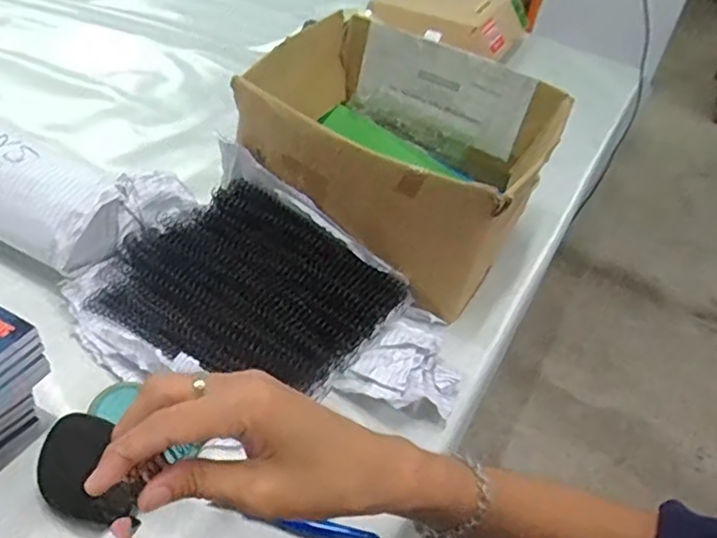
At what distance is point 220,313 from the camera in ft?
1.785

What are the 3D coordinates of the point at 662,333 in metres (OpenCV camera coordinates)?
(0.810, 0.175, 1.736)

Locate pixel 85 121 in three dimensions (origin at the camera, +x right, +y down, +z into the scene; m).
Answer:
(-0.348, -0.187, 0.782)

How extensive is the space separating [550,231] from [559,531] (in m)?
0.455

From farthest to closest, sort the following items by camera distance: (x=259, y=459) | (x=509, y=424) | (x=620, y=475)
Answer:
1. (x=509, y=424)
2. (x=620, y=475)
3. (x=259, y=459)

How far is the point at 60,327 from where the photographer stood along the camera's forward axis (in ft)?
1.742

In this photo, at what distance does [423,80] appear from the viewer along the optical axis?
2.455 ft

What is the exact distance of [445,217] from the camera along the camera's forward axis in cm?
54.6

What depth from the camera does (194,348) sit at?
20.80 inches

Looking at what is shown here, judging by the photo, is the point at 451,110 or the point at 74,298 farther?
the point at 451,110

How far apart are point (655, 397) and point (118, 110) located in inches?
54.45

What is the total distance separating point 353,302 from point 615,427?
1181mm

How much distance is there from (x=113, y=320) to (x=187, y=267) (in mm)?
80

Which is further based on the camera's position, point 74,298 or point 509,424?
point 509,424

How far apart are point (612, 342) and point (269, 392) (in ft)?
5.251

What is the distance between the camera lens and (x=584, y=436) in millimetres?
1495

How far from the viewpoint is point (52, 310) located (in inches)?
21.43

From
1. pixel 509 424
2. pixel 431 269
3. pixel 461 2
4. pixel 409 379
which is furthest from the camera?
pixel 509 424

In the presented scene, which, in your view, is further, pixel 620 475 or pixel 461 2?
pixel 620 475

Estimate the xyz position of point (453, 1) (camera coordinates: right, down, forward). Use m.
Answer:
(0.167, -0.475, 1.145)

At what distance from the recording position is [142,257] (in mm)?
578

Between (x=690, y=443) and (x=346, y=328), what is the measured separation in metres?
1.272

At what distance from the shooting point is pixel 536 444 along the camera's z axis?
147.2 centimetres
